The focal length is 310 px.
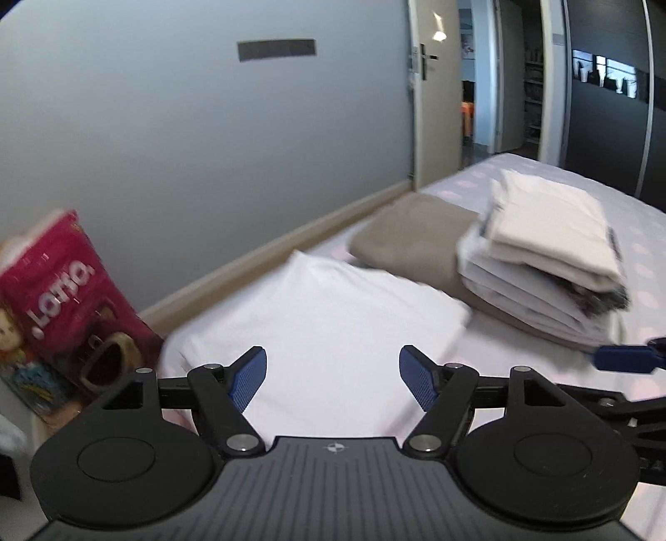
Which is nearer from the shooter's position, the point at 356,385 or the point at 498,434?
the point at 498,434

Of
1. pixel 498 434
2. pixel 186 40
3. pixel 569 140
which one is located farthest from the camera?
pixel 569 140

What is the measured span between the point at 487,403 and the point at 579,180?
1.50m

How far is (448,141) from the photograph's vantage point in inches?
84.81

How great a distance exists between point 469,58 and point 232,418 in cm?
422.1

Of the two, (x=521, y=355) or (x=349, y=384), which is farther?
(x=521, y=355)

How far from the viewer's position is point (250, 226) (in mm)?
1430

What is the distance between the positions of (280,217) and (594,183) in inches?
61.59

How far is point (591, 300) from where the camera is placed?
0.930ft

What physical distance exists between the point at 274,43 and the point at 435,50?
1.21 metres

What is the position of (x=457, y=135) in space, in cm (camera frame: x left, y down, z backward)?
(-99.7, -121.6, -222.5)

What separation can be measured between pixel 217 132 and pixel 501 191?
3.660 feet

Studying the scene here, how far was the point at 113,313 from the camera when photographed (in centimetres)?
81.2

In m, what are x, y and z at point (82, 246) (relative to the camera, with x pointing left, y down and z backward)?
(0.770, -0.113, -0.715)

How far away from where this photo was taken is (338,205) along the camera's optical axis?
1.78 metres

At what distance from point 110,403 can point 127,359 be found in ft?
3.24

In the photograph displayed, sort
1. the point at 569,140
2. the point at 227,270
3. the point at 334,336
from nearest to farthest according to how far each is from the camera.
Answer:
the point at 334,336 < the point at 227,270 < the point at 569,140

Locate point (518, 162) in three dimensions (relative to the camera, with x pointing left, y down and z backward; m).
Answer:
(-0.868, -0.576, -1.228)

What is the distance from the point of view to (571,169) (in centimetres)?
178.7

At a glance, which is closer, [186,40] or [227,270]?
[186,40]

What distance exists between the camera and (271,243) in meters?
1.56

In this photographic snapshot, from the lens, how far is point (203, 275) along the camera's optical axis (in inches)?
53.63

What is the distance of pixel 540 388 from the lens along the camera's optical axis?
0.254 feet
